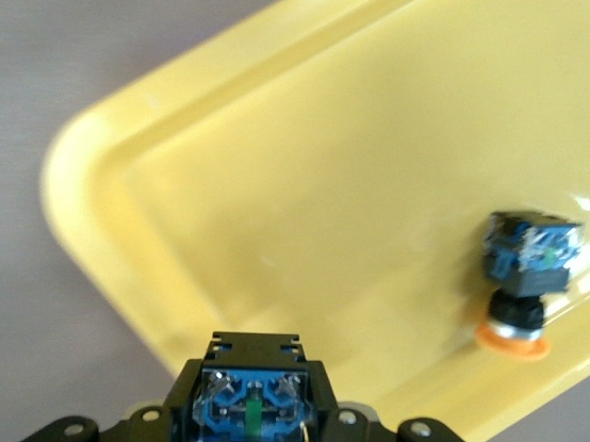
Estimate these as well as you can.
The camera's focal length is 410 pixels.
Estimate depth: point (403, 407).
10.1 in
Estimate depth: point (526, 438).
11.7 in
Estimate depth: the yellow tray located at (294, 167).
7.6 in
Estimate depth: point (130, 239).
6.4 in
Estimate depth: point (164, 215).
7.2 in
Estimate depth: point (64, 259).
7.0 in
